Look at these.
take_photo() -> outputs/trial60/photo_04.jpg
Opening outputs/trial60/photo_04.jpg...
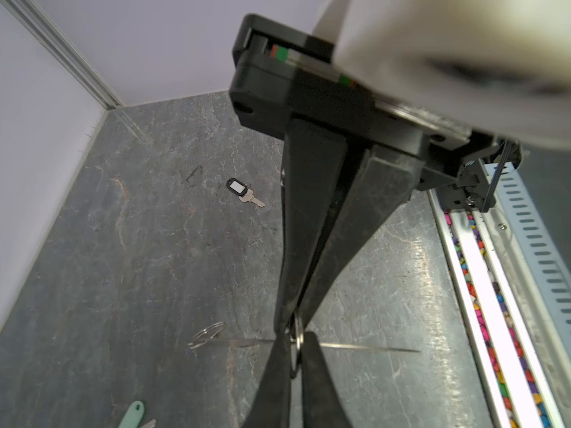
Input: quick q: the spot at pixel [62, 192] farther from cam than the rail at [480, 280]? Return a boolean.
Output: true
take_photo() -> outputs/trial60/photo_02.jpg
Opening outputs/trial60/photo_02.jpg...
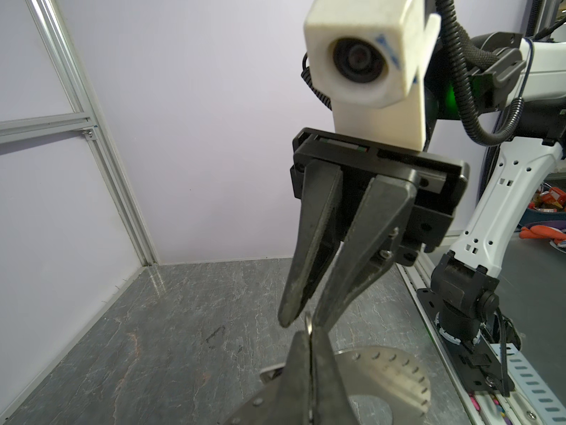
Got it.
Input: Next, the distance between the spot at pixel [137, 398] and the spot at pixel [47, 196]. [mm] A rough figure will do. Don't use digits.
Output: four hundred twenty-eight millimetres
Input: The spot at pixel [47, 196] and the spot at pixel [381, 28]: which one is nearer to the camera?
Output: the spot at pixel [381, 28]
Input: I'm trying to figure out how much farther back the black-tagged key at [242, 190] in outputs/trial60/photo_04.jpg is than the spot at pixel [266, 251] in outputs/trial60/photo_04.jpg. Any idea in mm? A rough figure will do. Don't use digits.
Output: fifty-eight millimetres
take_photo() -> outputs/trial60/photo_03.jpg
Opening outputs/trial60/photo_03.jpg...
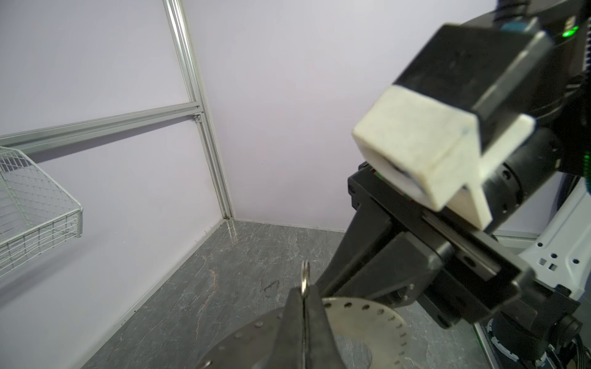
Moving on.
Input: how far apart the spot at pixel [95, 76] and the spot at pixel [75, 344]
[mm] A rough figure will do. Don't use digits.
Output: five hundred seventeen millimetres
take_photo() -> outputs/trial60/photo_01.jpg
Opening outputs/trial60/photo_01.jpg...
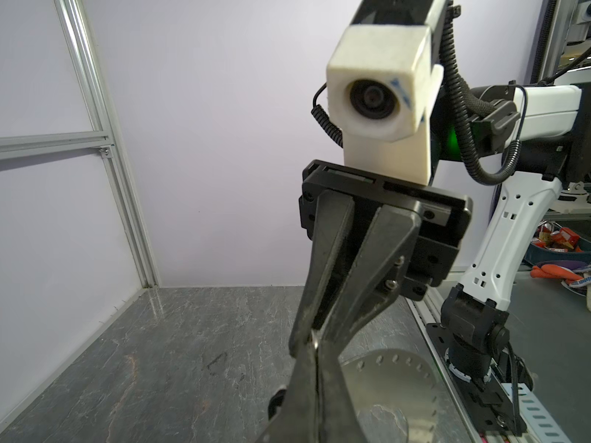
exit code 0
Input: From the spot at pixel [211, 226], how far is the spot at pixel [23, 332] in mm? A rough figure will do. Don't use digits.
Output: three hundred ninety-four millimetres
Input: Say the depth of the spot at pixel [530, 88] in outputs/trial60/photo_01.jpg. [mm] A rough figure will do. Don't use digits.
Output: two hundred sixty-one millimetres
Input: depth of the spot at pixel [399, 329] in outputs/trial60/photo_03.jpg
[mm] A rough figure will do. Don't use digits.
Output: one hundred millimetres
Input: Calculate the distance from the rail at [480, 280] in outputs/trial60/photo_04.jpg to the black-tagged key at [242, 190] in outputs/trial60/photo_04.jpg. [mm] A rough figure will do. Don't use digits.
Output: three hundred seventy-nine millimetres
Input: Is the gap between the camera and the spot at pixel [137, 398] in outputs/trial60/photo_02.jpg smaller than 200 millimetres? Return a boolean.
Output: false
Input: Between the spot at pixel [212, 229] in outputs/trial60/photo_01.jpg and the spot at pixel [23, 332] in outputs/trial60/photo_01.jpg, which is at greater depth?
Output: the spot at pixel [212, 229] in outputs/trial60/photo_01.jpg
